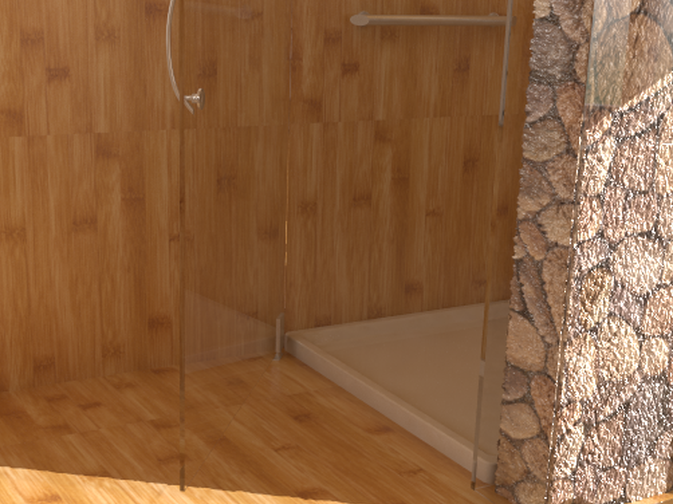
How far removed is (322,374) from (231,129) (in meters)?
0.89

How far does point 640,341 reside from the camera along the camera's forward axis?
7.93 ft

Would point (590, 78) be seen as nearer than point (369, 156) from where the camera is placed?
Yes

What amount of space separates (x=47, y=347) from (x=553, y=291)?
1.43m

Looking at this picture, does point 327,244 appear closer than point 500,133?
No

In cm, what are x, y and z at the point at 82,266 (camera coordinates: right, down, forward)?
(-66, 4, 311)

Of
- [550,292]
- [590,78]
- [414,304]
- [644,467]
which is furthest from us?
[414,304]

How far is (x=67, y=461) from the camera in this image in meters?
2.69

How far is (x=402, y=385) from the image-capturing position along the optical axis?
3.18 m

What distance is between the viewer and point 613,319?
236cm

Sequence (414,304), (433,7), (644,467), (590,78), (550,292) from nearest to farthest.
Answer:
(590,78), (550,292), (644,467), (433,7), (414,304)

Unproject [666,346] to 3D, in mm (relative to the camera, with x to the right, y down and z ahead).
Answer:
(693, 198, 2463)

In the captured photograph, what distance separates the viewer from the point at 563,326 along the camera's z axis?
7.54 ft

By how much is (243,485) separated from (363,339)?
1007mm

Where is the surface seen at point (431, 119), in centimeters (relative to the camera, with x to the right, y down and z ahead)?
(28, -39, 355)

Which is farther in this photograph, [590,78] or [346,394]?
[346,394]

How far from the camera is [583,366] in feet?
7.72

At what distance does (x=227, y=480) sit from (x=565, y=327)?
0.84 m

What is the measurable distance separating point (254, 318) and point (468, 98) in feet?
3.42

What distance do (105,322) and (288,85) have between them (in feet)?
2.64

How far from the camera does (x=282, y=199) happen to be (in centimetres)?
326

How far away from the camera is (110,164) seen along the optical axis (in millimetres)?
3079

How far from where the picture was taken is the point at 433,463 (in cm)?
274
